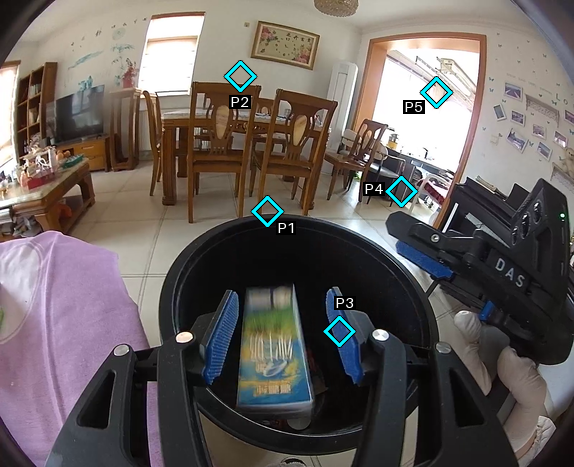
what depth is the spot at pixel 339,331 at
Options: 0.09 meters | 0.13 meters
0.09 meters
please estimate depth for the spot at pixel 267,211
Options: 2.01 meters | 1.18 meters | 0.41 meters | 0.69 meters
2.01 meters
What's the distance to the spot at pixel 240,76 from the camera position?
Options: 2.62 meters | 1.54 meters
2.62 meters
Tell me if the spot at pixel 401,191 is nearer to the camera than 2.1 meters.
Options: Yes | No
No
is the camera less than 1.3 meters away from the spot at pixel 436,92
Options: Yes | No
No
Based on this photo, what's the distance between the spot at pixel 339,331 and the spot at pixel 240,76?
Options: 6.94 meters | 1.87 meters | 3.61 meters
3.61 meters
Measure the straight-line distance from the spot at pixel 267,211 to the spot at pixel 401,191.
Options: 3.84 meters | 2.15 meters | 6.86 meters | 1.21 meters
2.15 meters
